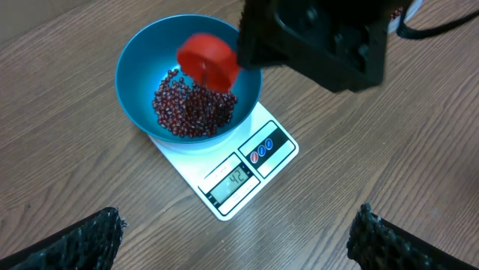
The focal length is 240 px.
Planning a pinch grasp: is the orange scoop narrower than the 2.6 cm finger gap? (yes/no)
No.
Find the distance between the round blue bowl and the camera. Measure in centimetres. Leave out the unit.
31.5
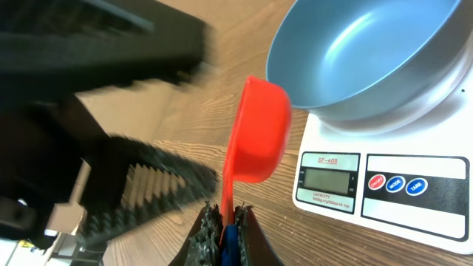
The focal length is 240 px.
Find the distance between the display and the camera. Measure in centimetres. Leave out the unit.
24.1
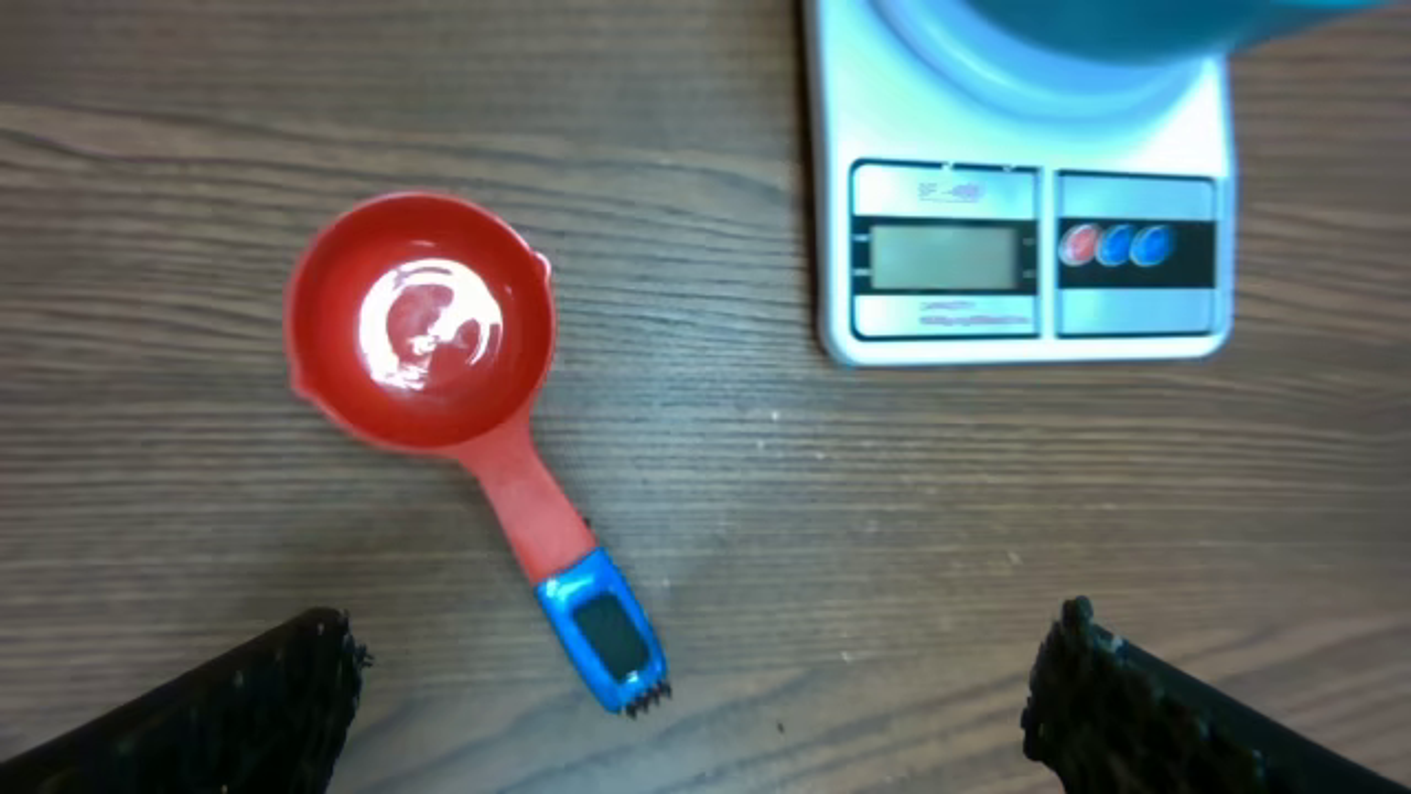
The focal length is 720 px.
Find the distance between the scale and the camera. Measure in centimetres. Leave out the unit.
23.1
